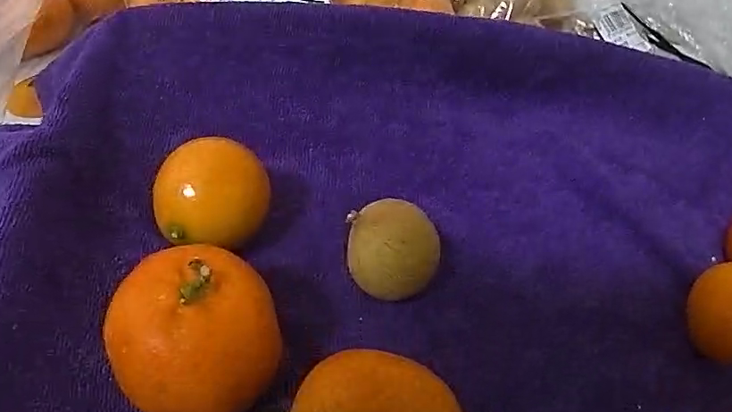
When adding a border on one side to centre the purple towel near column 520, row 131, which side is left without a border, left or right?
left
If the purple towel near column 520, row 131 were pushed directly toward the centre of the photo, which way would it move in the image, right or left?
left
